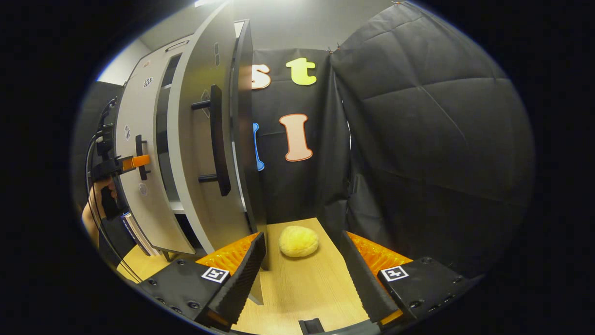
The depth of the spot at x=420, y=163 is 45.8 centimeters.
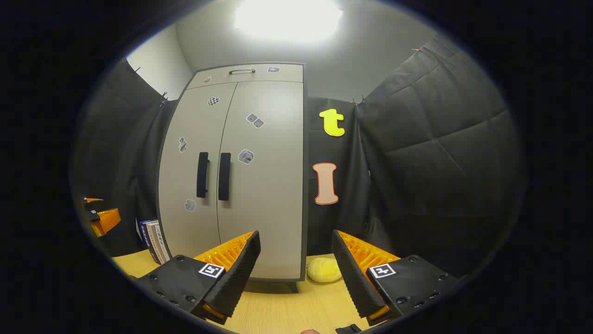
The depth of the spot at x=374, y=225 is 76.1 centimeters.
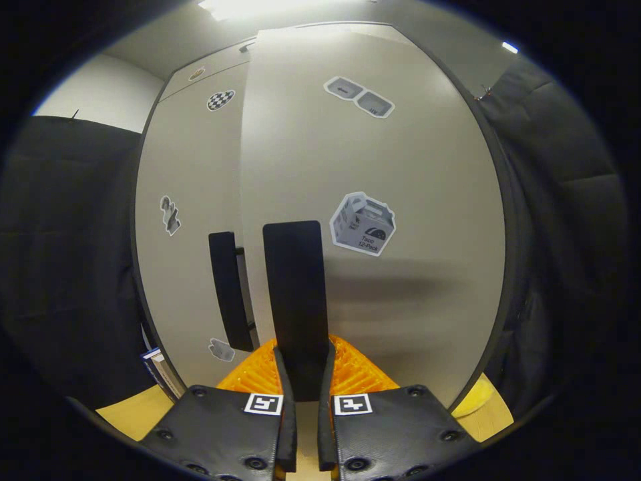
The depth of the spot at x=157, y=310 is 26.5 centimeters.
